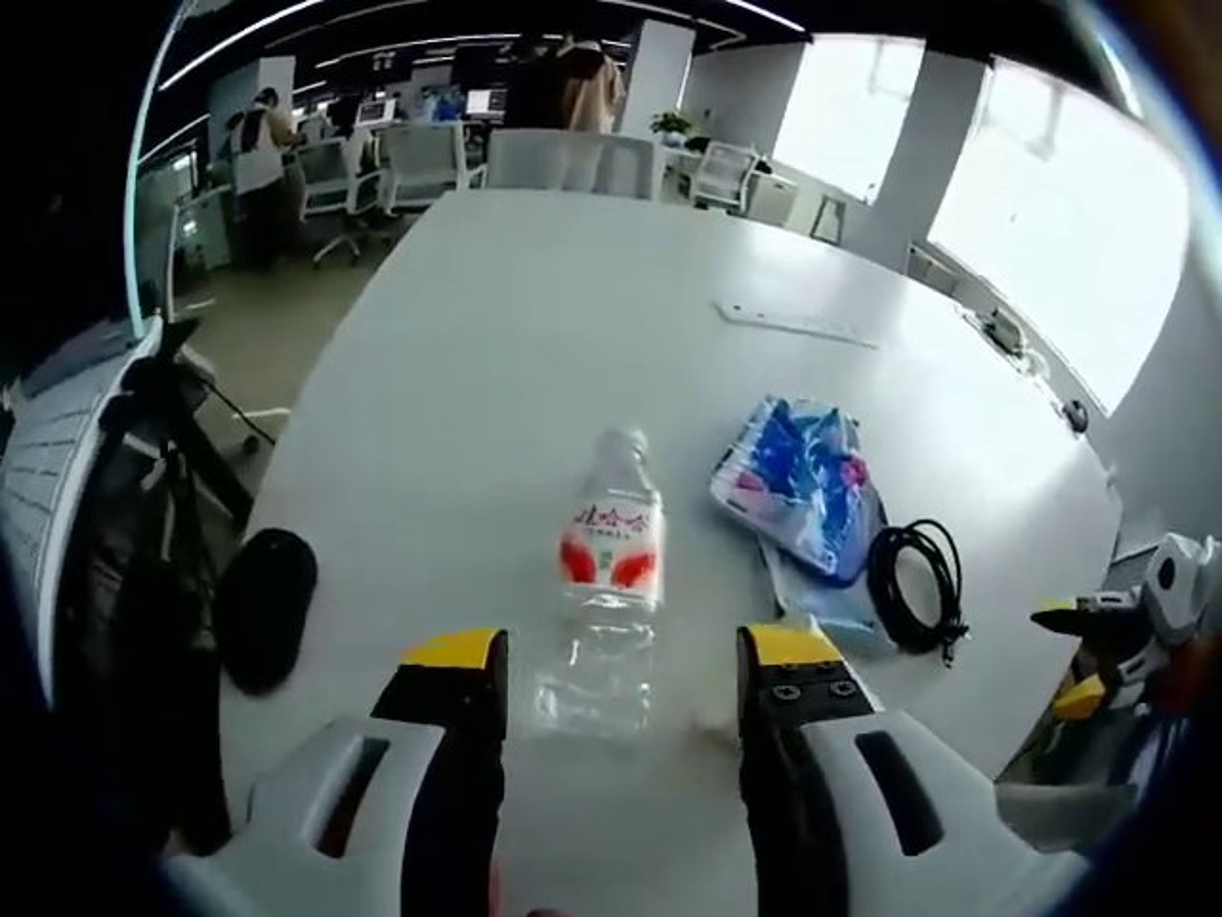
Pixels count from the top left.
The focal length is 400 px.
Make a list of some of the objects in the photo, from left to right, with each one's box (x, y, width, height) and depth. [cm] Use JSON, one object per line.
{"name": "white office chair", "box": [378, 122, 97, 92], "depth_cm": 166.3}
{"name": "white office chair", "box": [485, 130, 176, 71], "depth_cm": 77.4}
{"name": "clear plastic bottle", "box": [533, 430, 131, 309], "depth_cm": 18.1}
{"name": "green potted plant", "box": [651, 111, 42, 36], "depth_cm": 256.8}
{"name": "white office chair", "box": [687, 141, 73, 73], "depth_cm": 257.4}
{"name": "blue tissue pack", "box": [710, 395, 176, 191], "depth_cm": 24.0}
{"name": "black coiled cable", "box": [867, 520, 101, 147], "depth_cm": 20.8}

